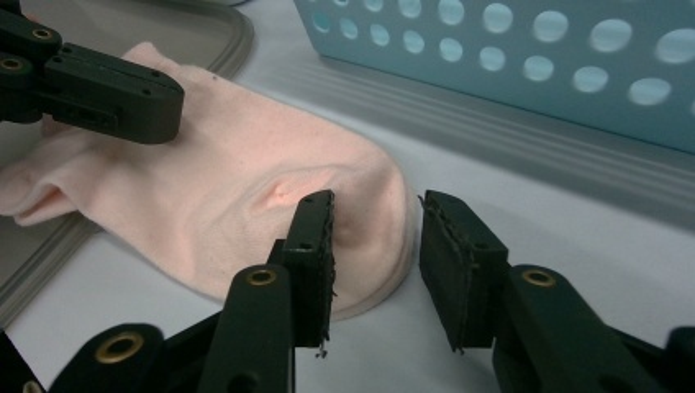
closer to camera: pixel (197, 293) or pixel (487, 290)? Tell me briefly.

Pixel (487, 290), it seems.

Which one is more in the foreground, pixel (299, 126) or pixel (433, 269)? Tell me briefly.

That's pixel (433, 269).

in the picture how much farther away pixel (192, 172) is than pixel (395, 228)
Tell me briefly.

Something like 3.8 cm.

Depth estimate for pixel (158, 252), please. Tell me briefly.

Around 11.6 cm.

